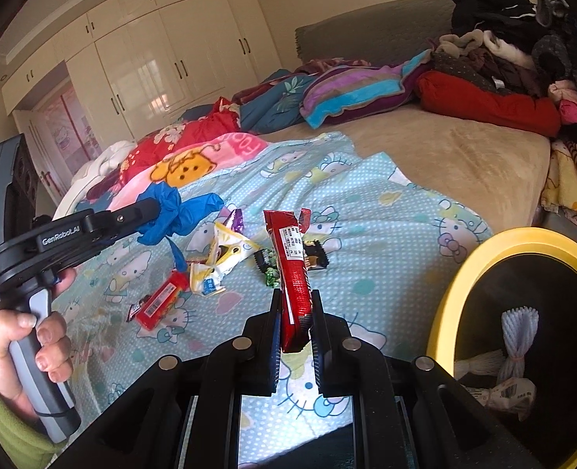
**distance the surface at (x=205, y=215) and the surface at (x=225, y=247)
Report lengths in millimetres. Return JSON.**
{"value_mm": 119}

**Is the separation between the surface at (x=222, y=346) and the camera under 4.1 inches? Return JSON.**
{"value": true}

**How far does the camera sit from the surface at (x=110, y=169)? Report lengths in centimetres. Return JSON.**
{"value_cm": 99}

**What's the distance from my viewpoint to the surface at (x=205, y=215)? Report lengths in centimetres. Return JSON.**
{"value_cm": 19}

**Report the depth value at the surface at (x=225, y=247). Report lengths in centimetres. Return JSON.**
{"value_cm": 31}

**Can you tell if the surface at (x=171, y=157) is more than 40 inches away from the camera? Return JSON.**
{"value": false}

